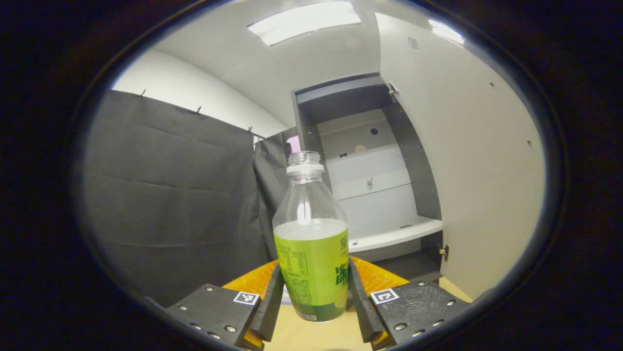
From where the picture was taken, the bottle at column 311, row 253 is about 4.1 inches away.
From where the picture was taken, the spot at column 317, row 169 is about 5.1 inches away.
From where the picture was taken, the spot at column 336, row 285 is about 4.0 inches away.
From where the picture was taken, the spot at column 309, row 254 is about 4.1 inches away.
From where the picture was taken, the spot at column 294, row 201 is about 4.9 inches away.
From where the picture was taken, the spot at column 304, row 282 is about 4.0 inches away.
